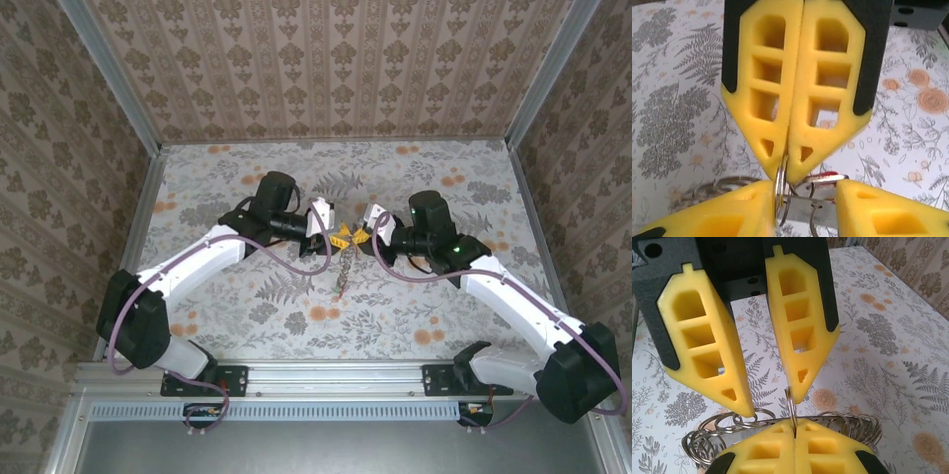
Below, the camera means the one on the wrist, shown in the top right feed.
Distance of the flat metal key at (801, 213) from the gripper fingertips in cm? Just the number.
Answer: 2.4
